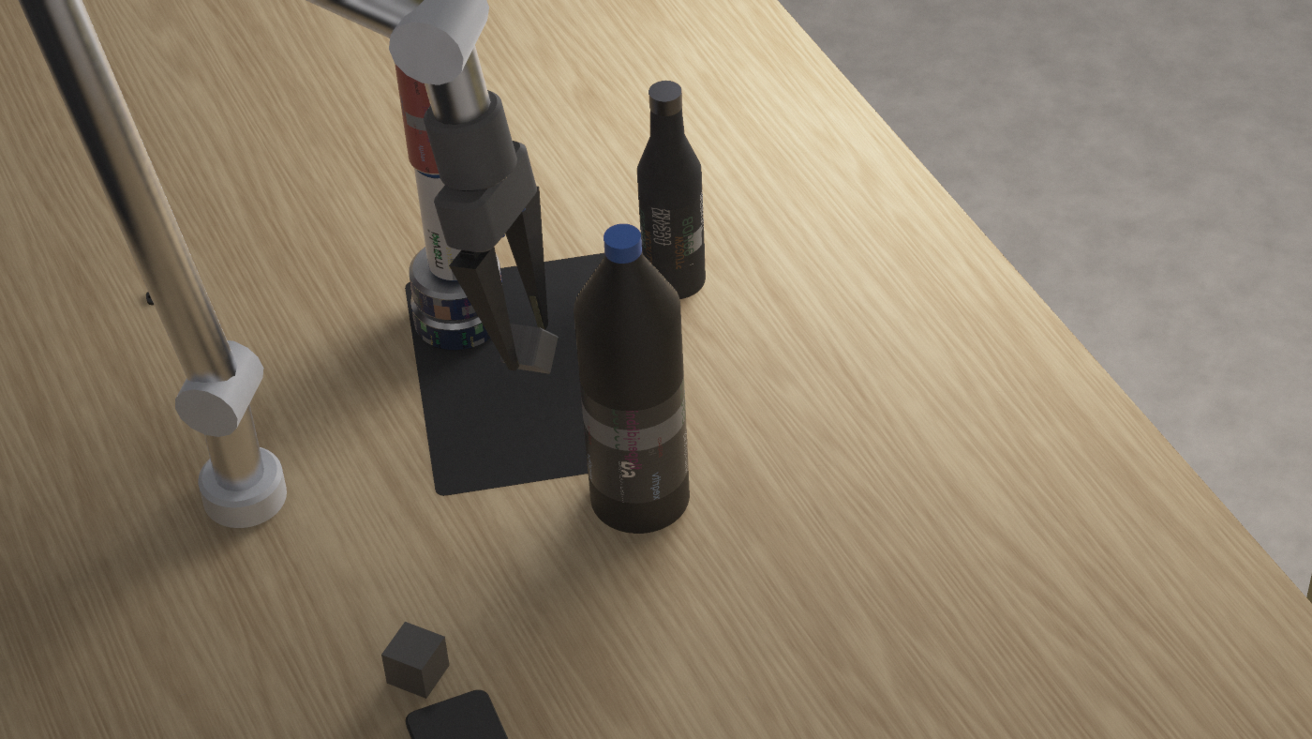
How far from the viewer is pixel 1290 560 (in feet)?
11.165

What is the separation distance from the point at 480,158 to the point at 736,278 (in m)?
0.602

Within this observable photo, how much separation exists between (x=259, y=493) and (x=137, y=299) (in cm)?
32.9

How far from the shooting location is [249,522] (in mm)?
2244

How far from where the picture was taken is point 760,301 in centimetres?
242.7

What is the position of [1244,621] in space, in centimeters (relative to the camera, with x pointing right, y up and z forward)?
(49.2, -21.0, 213.3)

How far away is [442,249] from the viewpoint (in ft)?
7.641

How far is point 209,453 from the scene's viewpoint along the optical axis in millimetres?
2222

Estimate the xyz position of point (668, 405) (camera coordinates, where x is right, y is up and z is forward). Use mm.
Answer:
(11, -30, 2131)

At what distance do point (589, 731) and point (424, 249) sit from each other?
21.17 inches

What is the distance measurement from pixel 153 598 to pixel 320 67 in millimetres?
727

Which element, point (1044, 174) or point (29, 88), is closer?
point (29, 88)

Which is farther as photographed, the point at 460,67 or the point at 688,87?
the point at 688,87

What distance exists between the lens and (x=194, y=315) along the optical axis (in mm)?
2095

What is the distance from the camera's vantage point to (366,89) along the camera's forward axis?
2.677m

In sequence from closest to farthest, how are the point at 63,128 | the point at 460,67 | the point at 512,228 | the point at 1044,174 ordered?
the point at 460,67 → the point at 512,228 → the point at 63,128 → the point at 1044,174

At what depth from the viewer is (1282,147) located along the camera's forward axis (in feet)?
13.084
